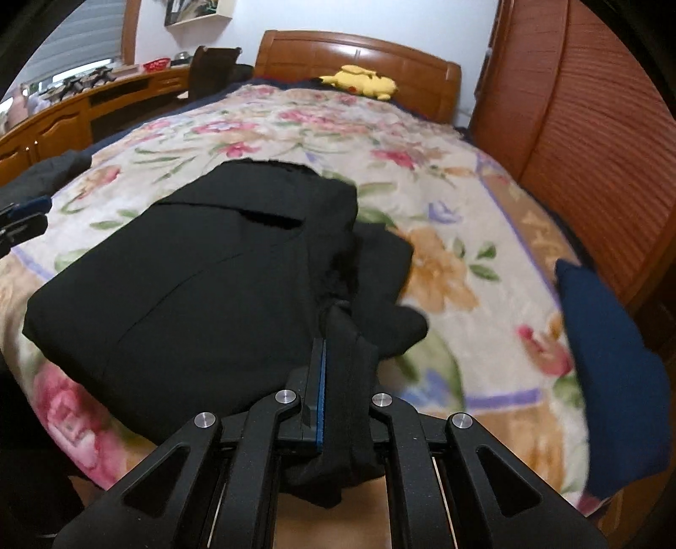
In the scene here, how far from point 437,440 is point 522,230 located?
0.498m

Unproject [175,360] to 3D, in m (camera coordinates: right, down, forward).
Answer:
(-0.081, 0.042, 0.114)

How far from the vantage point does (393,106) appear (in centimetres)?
127.8

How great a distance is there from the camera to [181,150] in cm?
48.5

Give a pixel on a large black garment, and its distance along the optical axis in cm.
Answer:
(203, 270), 15.4 cm

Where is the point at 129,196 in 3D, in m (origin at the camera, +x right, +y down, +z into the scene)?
(-0.342, -0.142, 0.330)

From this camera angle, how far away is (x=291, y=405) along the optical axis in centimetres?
7.1

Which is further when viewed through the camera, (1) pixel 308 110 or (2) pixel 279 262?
(1) pixel 308 110

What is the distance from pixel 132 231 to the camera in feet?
0.550

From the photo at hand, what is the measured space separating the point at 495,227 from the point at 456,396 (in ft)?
1.173

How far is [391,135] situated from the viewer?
0.817 m

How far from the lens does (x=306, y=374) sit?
0.089 meters

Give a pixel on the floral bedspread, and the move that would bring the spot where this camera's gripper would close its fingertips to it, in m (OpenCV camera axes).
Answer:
[296, 123], offset (-0.116, -0.565, 0.629)

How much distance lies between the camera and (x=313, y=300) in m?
0.154

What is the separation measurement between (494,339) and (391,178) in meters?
0.370

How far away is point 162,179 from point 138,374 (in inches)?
16.56

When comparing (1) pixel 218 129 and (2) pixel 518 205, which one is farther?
(1) pixel 218 129

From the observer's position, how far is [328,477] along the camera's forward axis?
0.224ft

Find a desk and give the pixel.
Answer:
[85, 106]
